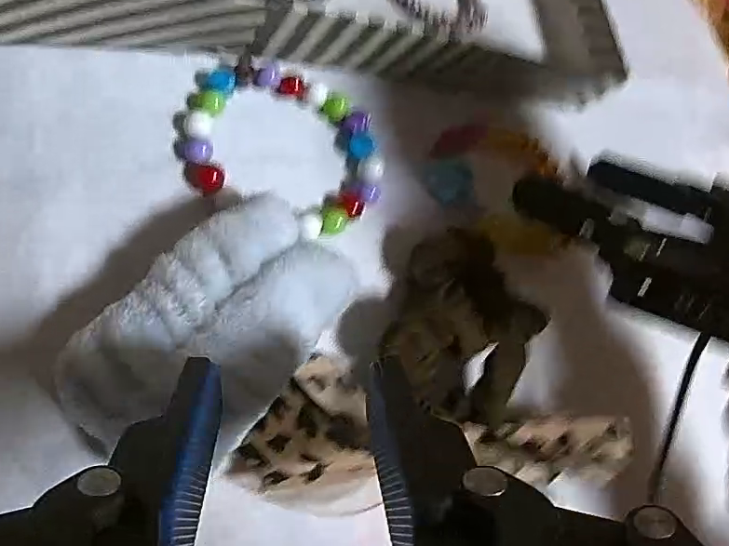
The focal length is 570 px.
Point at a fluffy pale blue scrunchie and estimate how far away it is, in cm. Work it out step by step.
Location: (240, 293)
Edges: (143, 279), (272, 399)
Span in pixels = √((272 − 143)² + (399 − 279)²) = 176 px
Real span ≈ 4.4 cm
Distance from the camera = focal length × real span ÷ span in pixels = 570 × 4.4 ÷ 176 = 14.2 cm
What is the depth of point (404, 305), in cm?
19.4
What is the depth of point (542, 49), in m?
0.268
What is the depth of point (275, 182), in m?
0.191
